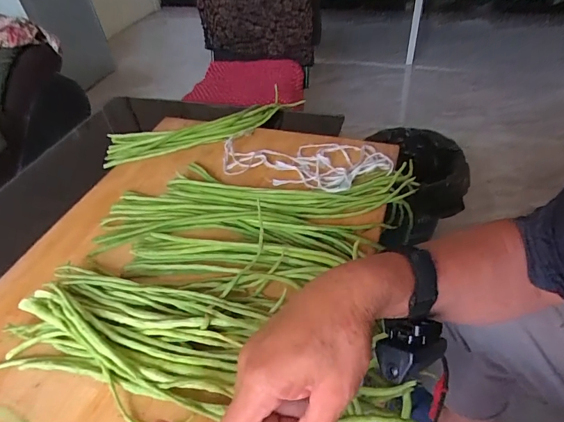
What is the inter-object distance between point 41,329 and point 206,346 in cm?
20.8

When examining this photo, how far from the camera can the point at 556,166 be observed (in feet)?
4.458

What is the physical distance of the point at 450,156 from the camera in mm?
1029

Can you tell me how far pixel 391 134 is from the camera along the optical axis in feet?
3.647

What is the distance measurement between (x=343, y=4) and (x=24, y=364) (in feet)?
8.245

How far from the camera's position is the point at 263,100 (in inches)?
60.19

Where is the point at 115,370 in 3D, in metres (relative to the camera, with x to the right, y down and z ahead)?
(-0.184, 0.176, 0.431)

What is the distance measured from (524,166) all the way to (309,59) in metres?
0.853

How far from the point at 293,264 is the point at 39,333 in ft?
1.050

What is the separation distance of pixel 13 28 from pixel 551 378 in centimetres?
147.5

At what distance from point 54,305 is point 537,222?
1.745ft

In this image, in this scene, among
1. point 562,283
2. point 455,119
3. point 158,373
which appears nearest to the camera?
point 562,283

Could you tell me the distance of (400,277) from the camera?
29.8 cm

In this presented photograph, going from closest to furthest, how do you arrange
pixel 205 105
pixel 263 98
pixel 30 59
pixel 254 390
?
pixel 254 390
pixel 205 105
pixel 30 59
pixel 263 98

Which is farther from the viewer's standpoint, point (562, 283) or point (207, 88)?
point (207, 88)

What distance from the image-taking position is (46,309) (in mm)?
468

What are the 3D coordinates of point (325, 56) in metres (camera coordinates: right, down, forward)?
(0.259, -0.915, 2.314)

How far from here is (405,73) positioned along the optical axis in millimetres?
2176

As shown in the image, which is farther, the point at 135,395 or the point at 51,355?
the point at 51,355

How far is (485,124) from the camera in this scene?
1.691 m

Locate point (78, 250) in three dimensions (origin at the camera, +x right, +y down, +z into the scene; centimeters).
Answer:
(-30.1, 5.8, 58.0)

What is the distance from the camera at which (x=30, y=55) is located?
1.219 metres

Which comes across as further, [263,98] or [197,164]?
[263,98]
